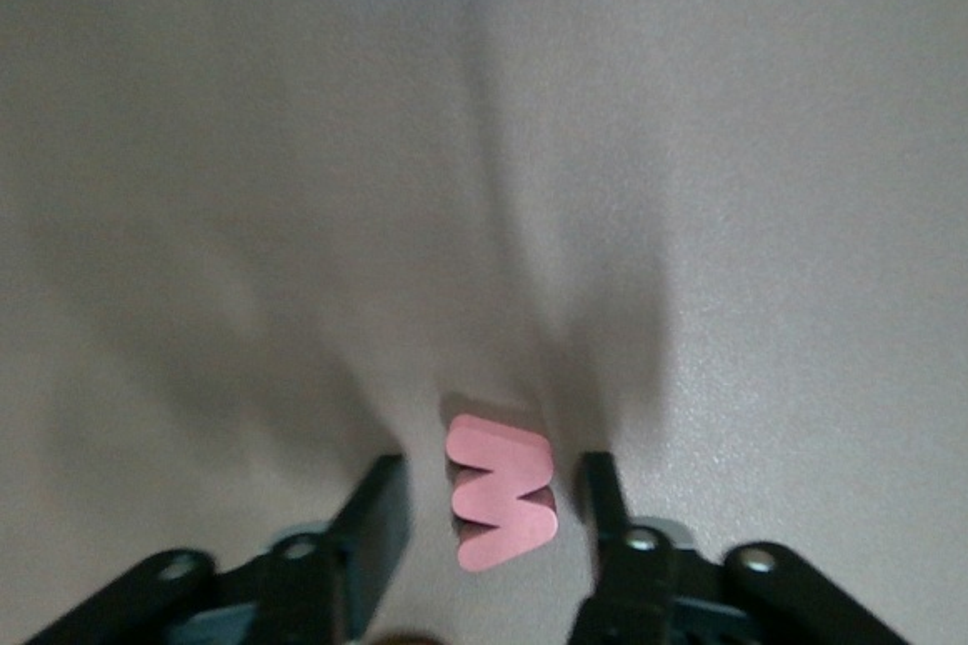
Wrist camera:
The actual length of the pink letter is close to 1.3 inches.
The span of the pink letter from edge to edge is 0.9 inches.
